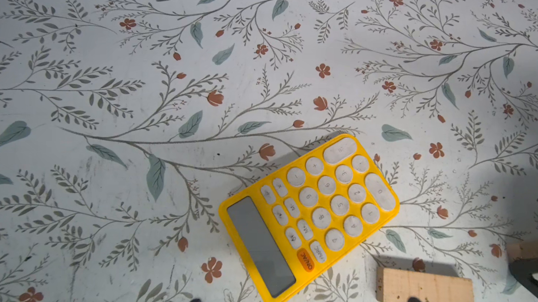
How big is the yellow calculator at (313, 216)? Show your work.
Actual size ≈ 13.8 cm
Opposite edges: (242, 259), (383, 175)
Size in the image = √((383 − 242)² + (259 − 175)²) = 164 px
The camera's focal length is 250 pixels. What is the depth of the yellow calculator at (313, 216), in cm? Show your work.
Distance from the camera = focal length × actual size ÷ size in the image = 250 × 13.8 ÷ 164 = 21.0 cm
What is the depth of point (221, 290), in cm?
19.3
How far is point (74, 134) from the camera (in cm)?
22.0
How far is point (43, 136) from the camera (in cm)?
21.7
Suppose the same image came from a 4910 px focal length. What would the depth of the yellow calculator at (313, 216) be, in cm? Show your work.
Distance from the camera = focal length × actual size ÷ size in the image = 4910 × 13.8 ÷ 164 = 413.2 cm
